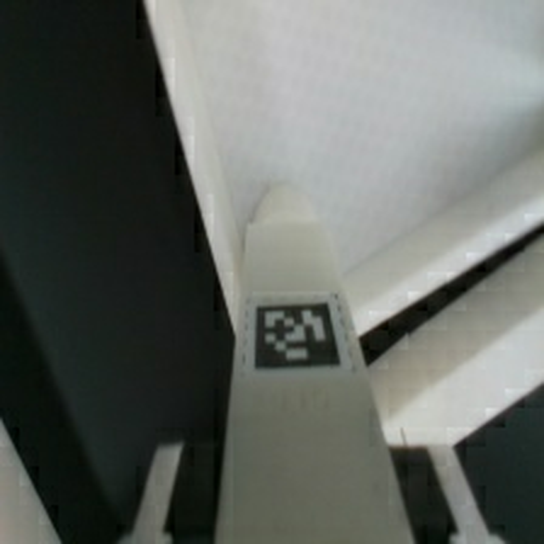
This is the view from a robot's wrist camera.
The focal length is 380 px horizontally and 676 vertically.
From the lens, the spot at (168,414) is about 0.20 m away.
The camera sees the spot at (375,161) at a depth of 0.18 m.
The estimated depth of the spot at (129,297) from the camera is 0.19 m.
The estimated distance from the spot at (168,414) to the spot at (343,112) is 0.12 m.
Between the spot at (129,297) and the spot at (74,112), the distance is 0.05 m.
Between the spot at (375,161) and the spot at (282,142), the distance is 0.04 m.
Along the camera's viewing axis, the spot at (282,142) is 0.18 m out.
